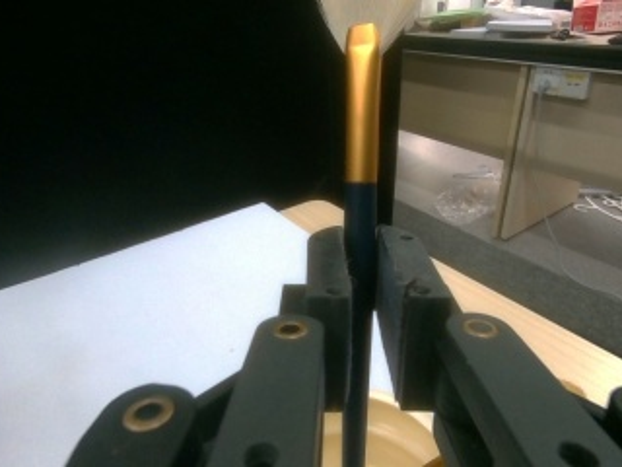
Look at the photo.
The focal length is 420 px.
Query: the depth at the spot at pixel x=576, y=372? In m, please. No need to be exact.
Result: 0.35 m.
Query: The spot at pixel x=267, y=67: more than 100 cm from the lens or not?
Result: No.
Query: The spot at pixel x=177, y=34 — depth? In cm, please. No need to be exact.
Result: 53 cm.
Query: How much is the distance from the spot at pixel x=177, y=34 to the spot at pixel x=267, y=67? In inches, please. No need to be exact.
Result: 5 in.
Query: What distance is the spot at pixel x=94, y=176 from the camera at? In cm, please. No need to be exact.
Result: 52 cm.
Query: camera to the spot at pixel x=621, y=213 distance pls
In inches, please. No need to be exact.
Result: 85 in.
